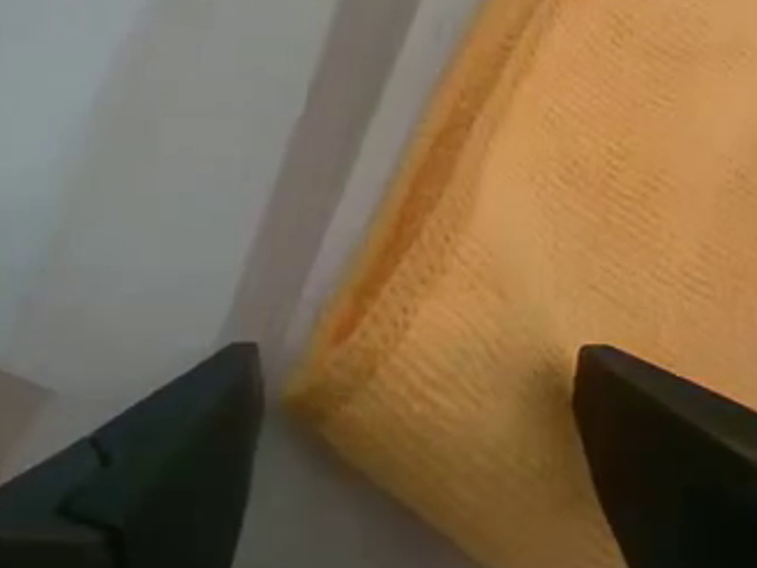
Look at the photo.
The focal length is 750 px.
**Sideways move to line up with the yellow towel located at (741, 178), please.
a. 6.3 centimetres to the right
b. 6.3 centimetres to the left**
a

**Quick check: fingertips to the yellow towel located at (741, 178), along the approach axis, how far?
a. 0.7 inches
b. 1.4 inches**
b

